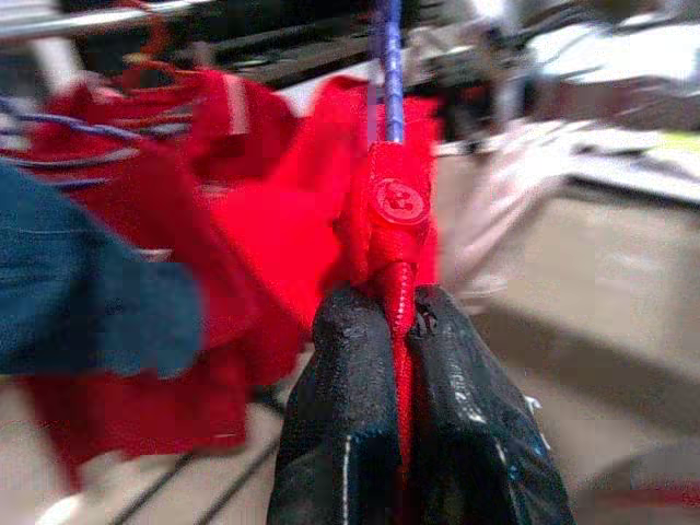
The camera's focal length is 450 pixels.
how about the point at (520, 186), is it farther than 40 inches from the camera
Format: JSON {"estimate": false}
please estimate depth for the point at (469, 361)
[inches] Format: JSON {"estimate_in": 2.6}
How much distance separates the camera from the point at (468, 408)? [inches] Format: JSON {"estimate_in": 2.3}
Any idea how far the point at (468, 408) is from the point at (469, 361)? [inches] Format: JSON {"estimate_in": 0.3}
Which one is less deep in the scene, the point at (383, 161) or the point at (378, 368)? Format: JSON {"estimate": "point at (378, 368)"}
